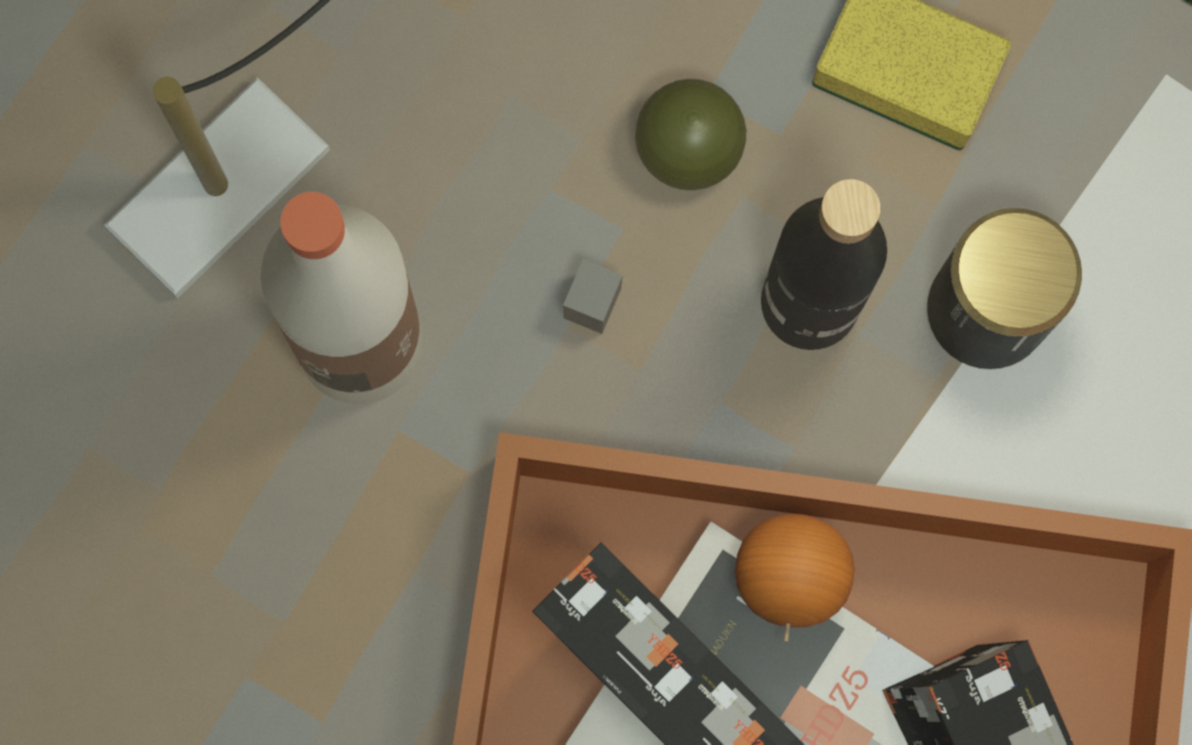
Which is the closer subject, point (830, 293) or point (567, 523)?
point (830, 293)

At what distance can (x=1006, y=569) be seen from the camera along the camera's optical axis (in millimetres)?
1542

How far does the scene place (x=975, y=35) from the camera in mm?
1567

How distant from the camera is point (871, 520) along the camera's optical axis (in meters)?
1.53

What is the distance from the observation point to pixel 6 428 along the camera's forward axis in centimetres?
155.5

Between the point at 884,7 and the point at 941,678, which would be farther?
the point at 884,7

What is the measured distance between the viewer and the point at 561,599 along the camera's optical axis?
1.32m

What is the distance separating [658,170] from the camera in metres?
1.54

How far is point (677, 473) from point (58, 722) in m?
0.39

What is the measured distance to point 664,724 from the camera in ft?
4.30

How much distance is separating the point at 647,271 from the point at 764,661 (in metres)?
0.25

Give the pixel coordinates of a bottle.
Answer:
(825,267)

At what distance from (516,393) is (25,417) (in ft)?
0.96

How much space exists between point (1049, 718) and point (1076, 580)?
12.9 centimetres

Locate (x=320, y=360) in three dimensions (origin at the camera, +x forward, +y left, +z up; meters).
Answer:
(1.431, 0.151, 0.006)

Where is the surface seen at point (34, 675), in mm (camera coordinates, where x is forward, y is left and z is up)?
(1528, 329, -178)

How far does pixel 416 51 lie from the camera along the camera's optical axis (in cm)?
160.0
